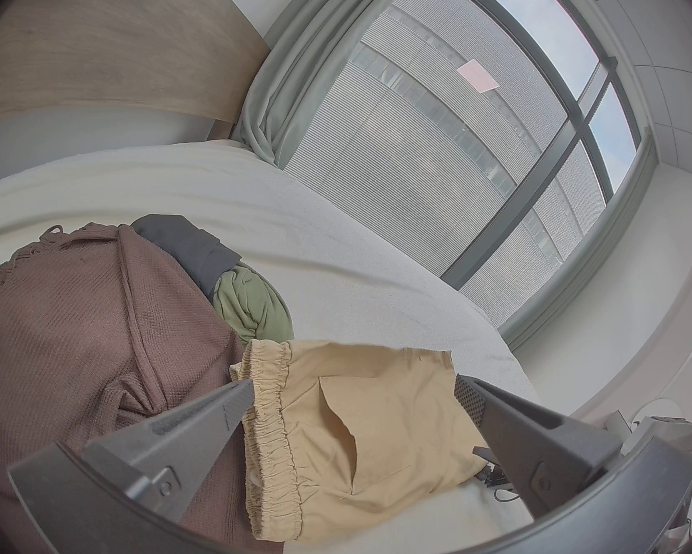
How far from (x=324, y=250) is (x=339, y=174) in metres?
0.758

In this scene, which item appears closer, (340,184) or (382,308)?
(382,308)

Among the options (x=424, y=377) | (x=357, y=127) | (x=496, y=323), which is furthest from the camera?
(x=496, y=323)

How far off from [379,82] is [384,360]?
1.289 meters

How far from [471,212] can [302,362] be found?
4.808 ft

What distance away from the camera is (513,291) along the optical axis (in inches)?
57.20

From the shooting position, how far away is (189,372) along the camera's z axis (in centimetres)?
14.3

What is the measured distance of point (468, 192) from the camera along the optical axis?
118.8 centimetres

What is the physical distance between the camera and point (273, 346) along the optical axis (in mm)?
154

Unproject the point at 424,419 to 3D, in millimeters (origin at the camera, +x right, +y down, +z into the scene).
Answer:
(118, 216, 279)

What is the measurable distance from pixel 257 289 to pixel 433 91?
4.220 feet

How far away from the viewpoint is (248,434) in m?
0.127

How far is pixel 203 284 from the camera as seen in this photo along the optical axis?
20.6 centimetres

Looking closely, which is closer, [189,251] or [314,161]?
[189,251]

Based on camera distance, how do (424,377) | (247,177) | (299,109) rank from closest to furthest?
(424,377), (247,177), (299,109)

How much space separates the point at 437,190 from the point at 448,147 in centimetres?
27.0

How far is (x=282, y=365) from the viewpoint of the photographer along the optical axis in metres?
0.157

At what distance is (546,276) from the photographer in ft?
4.551

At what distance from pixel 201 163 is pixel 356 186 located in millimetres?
838

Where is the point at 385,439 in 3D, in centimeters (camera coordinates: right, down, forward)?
(4.0, 16.9, 19.0)

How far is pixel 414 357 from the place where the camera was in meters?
0.366

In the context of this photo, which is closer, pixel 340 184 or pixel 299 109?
pixel 299 109

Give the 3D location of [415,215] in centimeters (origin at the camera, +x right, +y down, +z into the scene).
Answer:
(42.6, -37.6, 125.3)
